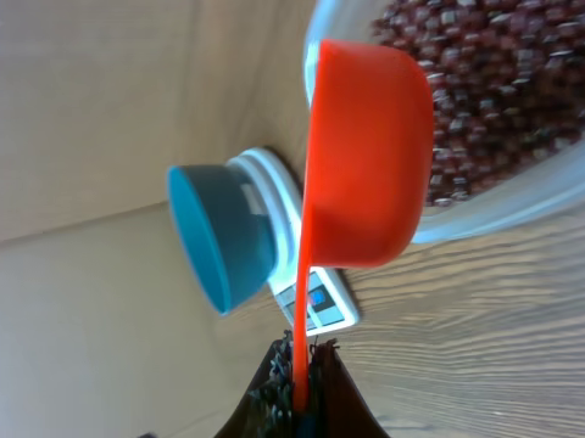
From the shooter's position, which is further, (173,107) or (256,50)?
(173,107)

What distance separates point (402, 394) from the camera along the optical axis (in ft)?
1.160

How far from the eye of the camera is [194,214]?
494 millimetres

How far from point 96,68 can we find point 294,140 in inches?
13.59

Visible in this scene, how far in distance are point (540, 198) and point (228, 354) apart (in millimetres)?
1033

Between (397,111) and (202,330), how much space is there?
111.6 cm

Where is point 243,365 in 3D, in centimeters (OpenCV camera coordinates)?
(-11.3, 34.1, 92.4)

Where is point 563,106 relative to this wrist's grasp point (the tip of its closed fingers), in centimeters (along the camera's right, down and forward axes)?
(9.2, -7.5, 4.1)

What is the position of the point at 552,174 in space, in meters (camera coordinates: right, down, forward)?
(0.076, -0.013, 0.111)

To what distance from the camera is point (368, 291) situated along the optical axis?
0.354 m

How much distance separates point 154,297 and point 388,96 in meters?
1.108

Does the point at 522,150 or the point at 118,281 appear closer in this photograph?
the point at 522,150

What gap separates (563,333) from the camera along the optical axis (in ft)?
0.649

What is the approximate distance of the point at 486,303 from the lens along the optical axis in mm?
238

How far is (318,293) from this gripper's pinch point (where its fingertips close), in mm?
309

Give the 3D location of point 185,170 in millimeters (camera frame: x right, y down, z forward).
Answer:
(-101, -46, 381)

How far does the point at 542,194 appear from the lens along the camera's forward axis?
0.376 ft

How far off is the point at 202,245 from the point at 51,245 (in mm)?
737

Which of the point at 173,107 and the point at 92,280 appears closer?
the point at 173,107

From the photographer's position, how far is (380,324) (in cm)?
35.1

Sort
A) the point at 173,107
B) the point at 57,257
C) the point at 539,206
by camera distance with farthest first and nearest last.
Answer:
1. the point at 57,257
2. the point at 173,107
3. the point at 539,206

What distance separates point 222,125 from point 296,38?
0.845 feet

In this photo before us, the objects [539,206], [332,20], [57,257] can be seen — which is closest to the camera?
[539,206]

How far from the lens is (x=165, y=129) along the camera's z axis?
776mm

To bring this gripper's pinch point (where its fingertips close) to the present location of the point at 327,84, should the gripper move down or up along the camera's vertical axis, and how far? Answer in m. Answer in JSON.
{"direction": "up", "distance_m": 0.067}

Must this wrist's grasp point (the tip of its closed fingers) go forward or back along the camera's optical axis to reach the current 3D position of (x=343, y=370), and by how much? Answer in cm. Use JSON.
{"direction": "back", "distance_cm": 1.8}

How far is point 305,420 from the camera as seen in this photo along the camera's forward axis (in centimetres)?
6.9
